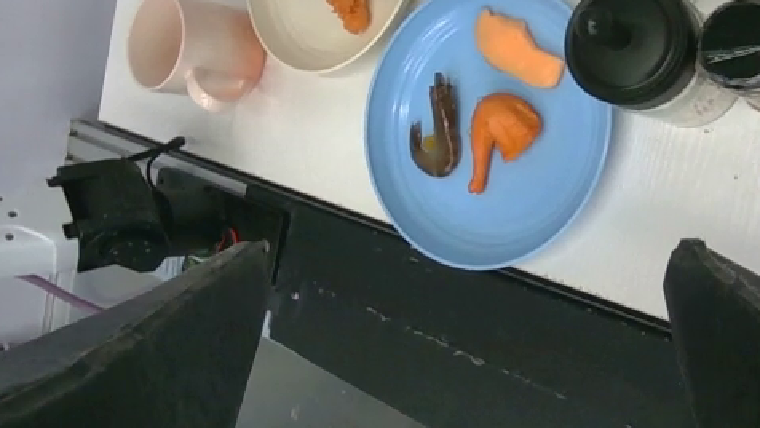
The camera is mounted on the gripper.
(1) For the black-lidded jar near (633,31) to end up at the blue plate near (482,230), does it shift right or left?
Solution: Left
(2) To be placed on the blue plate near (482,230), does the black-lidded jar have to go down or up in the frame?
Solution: Down
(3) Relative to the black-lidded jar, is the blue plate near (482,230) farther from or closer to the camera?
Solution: Farther
